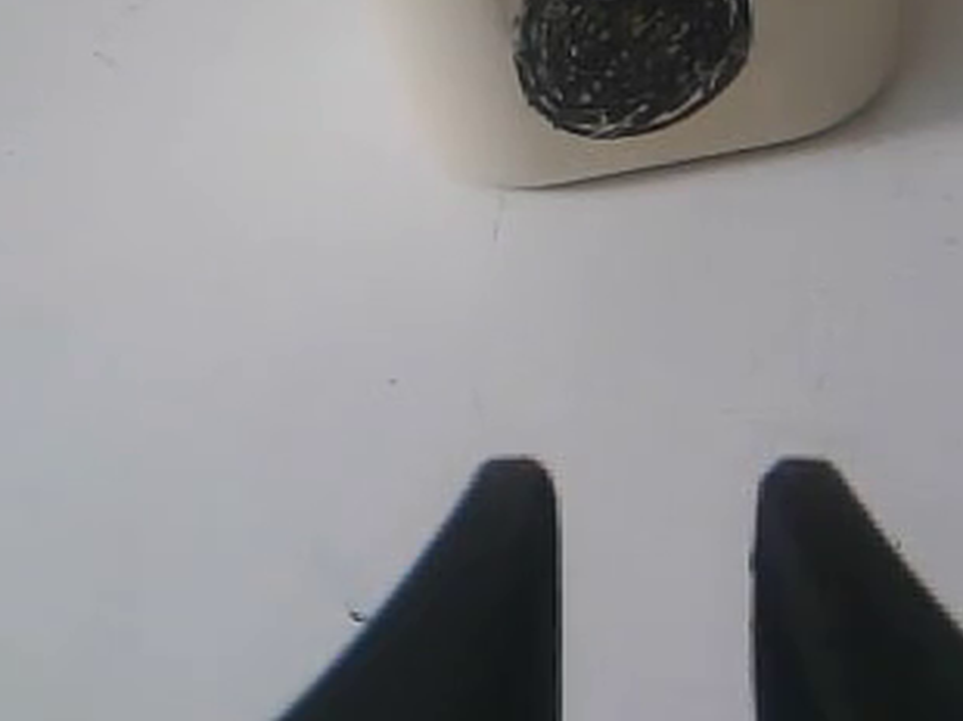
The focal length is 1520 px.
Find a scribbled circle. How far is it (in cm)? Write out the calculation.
Position in the image: (635, 26)
Opposite edges: (517, 37), (750, 37)
Span in the image = 750 - 517 = 233 px
Real span ≈ 7.1 cm
Distance from the camera = focal length × real span / span in the image = 1520 × 7.1 / 233 = 46.3 cm
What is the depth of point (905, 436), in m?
0.380
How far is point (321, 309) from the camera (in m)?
0.459
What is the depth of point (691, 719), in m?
0.322
